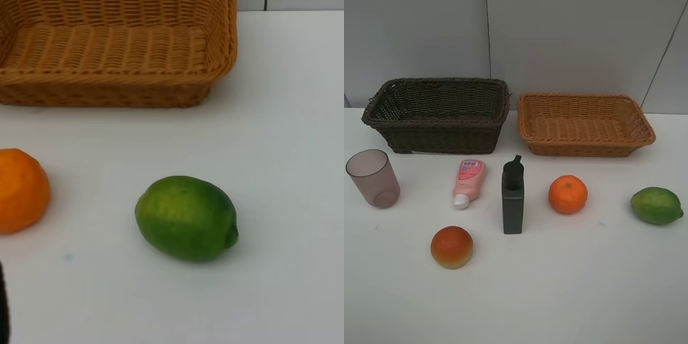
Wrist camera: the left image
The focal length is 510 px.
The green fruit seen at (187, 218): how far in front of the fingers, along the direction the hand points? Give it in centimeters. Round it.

About 24 cm.

